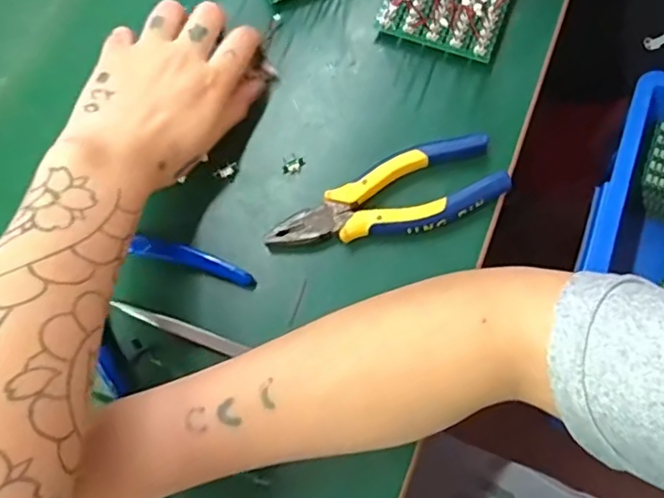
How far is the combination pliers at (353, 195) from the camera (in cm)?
36.6
